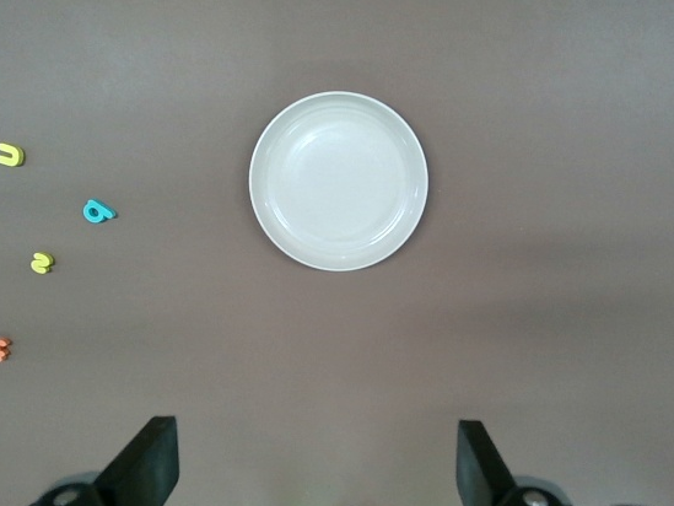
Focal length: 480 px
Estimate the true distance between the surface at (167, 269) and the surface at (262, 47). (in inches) The straight-line distance between the surface at (167, 269) and the surface at (262, 47) is 11.1 in.
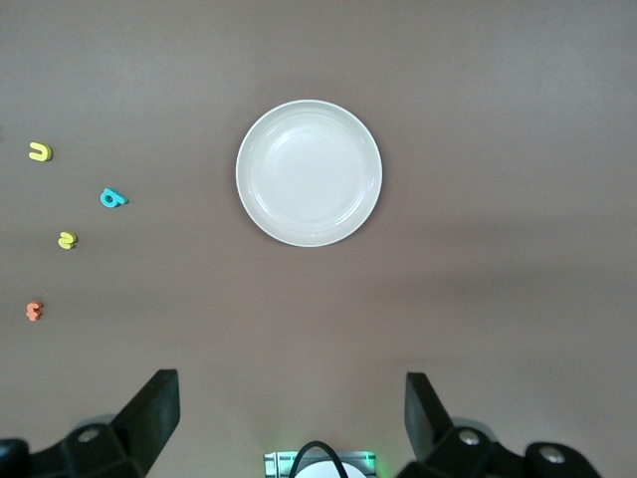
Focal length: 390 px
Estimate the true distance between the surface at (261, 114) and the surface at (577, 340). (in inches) The straight-line distance between the surface at (261, 114) and the surface at (577, 340) is 23.7 in.
